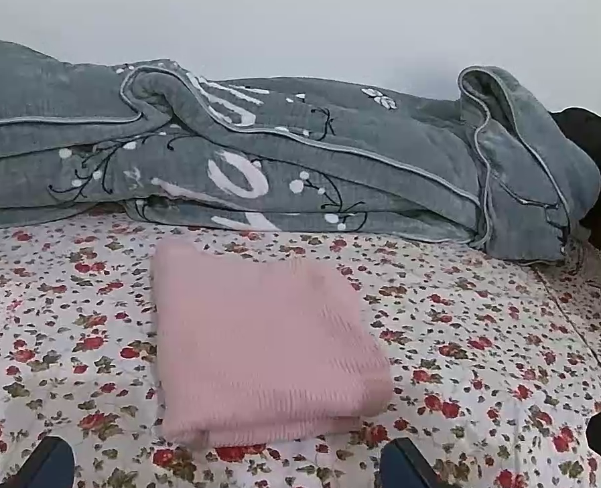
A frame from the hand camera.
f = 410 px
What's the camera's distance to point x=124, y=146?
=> Depth: 56.1 cm.
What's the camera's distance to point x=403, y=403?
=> Depth: 35.6 cm.
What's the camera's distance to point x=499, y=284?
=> Depth: 64.1 cm.
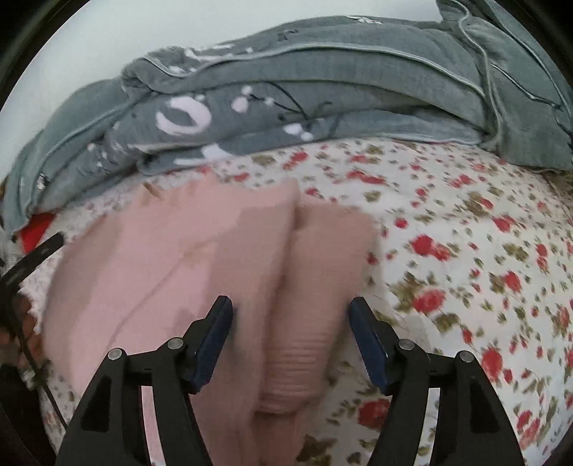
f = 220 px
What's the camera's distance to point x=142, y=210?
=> Depth: 22.0 cm.
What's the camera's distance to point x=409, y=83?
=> Depth: 18.7 cm.
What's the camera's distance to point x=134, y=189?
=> Depth: 31.7 cm.
